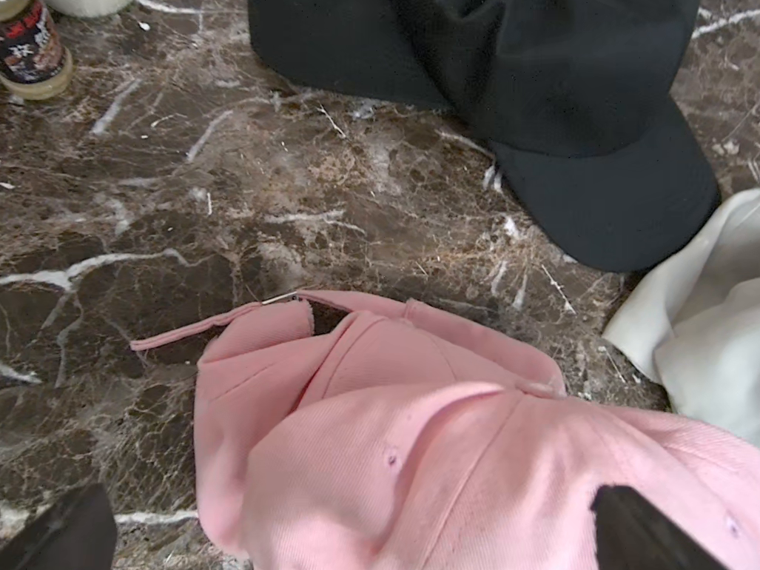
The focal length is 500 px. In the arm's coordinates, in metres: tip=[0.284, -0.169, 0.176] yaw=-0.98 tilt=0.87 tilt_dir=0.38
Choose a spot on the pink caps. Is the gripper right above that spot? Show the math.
Pink caps: at (413, 461)
Where the gripper would land: (299, 480)
Gap right in the picture ~ 0.036 m
Gap up in the picture ~ 0.005 m
Picture right, in the arm's axes = (cos(yaw), sin(yaw)) = (cos(-0.98), sin(-0.98)) = (0.557, -0.830)
Picture up, in the arm's axes = (-sin(yaw), cos(yaw)) = (0.830, 0.557)
Move = gap right * picture right + gap up * picture up = 0.036 * (0.557, -0.830) + 0.005 * (0.830, 0.557) = (0.024, -0.027) m
Target = tip + move = (0.284, -0.169) + (0.024, -0.027) = (0.308, -0.196) m
Length of the move = sqrt(0.024**2 + (-0.027)**2) = 0.036 m
Lined up (within 0.02 m)? 0.036 >= 0.02, so no
